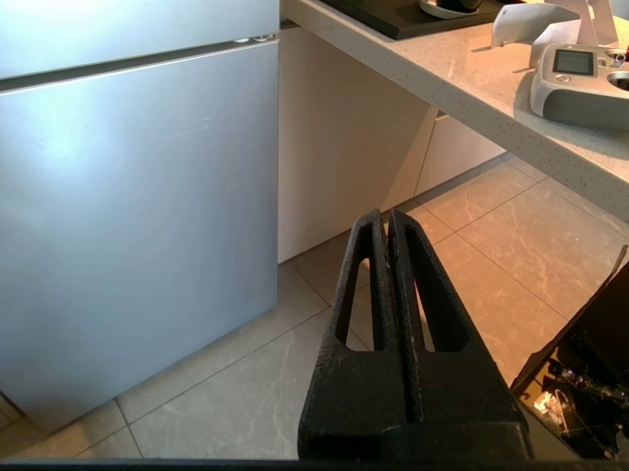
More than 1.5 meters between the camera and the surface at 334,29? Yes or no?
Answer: no
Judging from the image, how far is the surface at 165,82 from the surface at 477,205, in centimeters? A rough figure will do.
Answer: 134 centimeters
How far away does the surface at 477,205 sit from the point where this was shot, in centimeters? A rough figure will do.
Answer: 167 centimeters
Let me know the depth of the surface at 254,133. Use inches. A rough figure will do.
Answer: 32 inches
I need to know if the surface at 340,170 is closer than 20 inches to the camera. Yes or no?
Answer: no
